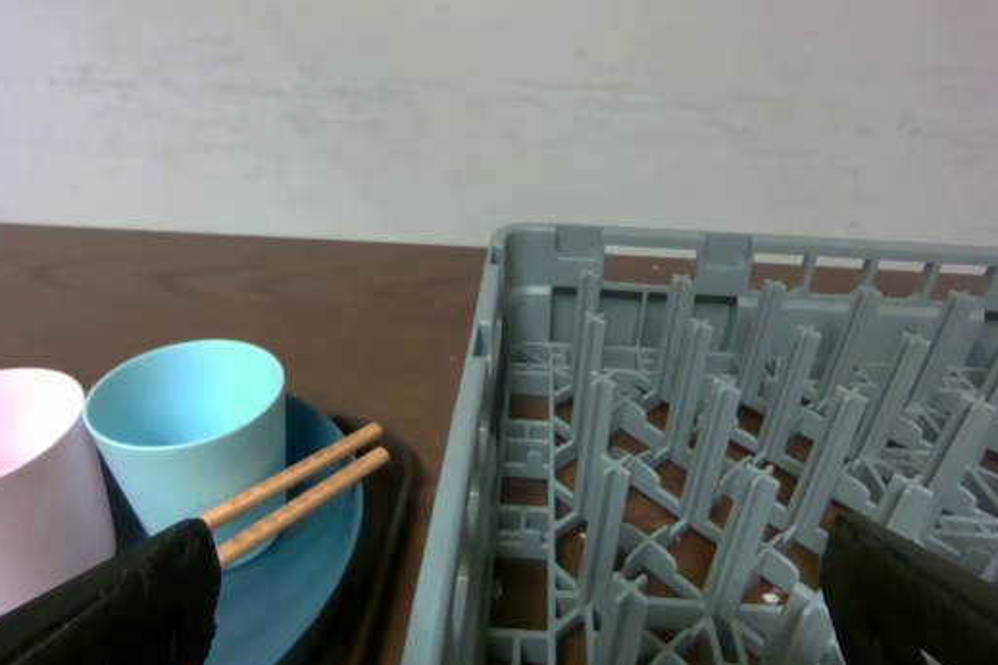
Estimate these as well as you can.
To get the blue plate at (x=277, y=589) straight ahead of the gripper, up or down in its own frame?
In the tool frame, the vertical direction toward the blue plate at (x=277, y=589) is down.

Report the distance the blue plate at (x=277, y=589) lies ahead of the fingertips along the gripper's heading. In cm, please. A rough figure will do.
The forward distance from the fingertips along the gripper's axis to the blue plate at (x=277, y=589) is 13cm.

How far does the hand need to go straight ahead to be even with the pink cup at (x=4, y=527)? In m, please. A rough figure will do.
Measured along the approach axis, the fingertips are short of the pink cup at (x=4, y=527) by 0.10m.

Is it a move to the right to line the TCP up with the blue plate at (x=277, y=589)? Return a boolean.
False

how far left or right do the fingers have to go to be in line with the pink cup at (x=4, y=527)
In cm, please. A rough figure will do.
The lateral move that lines the hand up with the pink cup at (x=4, y=527) is 18cm to the left.

